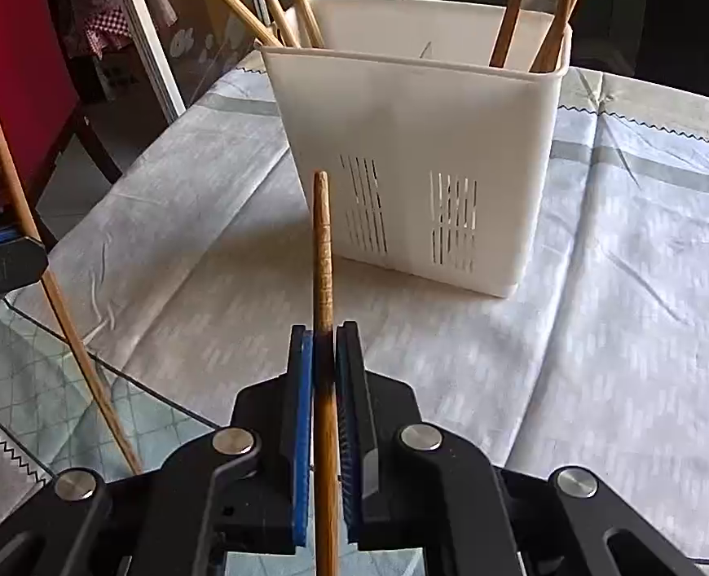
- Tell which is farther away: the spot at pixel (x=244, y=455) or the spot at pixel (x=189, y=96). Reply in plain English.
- The spot at pixel (x=189, y=96) is deeper.
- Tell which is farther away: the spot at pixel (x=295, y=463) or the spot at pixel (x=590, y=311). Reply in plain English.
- The spot at pixel (x=590, y=311) is deeper.
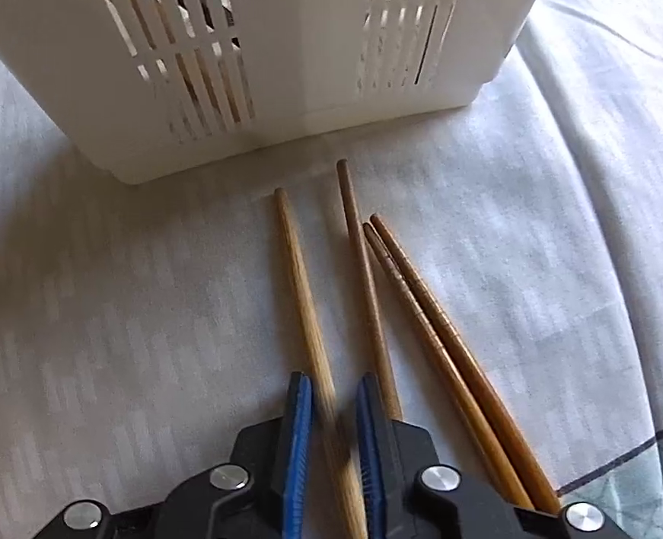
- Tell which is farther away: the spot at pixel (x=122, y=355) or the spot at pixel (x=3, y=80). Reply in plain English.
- The spot at pixel (x=3, y=80) is deeper.
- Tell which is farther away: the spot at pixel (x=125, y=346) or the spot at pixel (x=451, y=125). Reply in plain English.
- The spot at pixel (x=451, y=125) is deeper.
